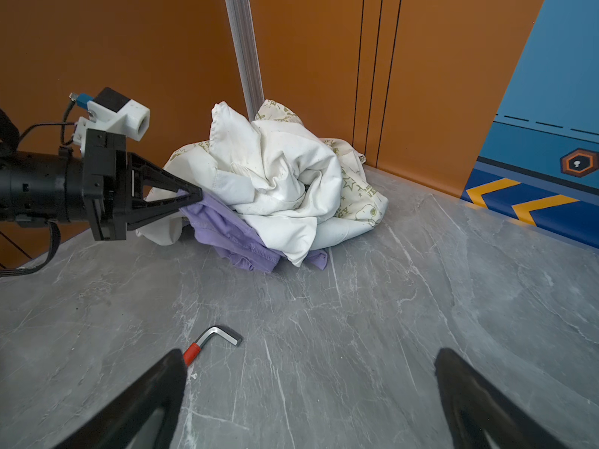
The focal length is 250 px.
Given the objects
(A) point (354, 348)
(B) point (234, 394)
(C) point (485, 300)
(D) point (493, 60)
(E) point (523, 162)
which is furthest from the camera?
(E) point (523, 162)

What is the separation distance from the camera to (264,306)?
374mm

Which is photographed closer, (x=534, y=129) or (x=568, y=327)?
(x=568, y=327)

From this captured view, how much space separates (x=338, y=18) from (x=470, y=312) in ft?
1.819

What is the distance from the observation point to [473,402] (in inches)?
2.84

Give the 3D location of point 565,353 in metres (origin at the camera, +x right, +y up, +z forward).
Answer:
(0.326, -0.147, 0.299)

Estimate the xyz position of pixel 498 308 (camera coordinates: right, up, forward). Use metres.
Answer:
(0.277, -0.110, 0.342)

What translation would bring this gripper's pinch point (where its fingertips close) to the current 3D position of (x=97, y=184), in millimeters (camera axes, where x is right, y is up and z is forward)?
(-167, 79, 116)

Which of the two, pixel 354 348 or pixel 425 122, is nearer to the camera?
pixel 354 348

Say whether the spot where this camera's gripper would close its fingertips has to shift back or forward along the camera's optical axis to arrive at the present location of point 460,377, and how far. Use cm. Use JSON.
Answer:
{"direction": "back", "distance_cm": 1.8}

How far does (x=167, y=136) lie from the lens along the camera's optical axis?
639 millimetres

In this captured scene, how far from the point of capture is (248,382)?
0.309 metres

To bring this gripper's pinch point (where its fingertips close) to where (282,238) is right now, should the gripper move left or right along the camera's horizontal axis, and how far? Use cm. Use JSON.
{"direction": "left", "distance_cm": 2.7}

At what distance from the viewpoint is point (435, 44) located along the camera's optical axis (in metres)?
0.419

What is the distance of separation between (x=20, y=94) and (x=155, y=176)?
0.384 meters

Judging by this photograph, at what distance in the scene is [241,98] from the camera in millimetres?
749

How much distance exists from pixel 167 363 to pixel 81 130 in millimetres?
273

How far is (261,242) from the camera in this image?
1.172 feet

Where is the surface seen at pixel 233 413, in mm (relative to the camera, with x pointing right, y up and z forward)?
(-73, -197, 290)

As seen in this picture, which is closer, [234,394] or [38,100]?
[234,394]

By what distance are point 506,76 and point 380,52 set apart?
22.0cm

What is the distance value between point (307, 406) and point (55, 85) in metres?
0.637

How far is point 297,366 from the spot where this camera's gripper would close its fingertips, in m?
0.249

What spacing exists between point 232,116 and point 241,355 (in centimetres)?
29.6

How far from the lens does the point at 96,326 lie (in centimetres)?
37.6

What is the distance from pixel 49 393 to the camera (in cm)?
32.2

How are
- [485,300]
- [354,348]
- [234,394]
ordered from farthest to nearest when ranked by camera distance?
[485,300]
[354,348]
[234,394]
